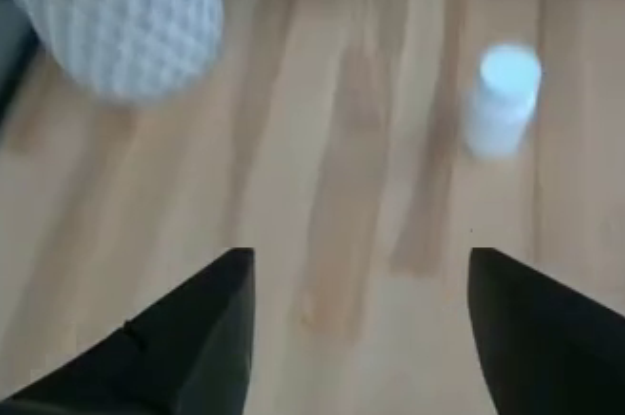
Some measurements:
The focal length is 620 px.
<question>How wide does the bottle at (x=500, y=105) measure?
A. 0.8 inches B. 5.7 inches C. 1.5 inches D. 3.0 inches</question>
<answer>C.</answer>
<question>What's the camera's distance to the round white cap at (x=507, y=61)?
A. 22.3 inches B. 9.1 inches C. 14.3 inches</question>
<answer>C.</answer>
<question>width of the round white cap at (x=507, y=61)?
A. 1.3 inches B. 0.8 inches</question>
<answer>A.</answer>
